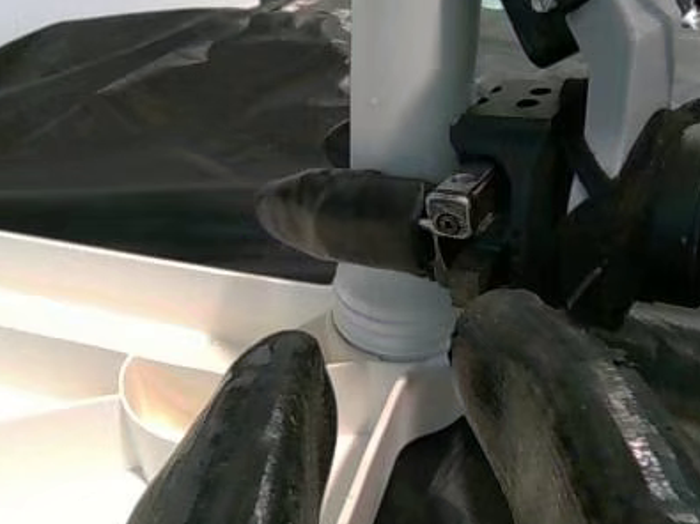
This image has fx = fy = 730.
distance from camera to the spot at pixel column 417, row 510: 22 cm
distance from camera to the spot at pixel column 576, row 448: 7 cm
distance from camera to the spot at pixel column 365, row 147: 21 cm
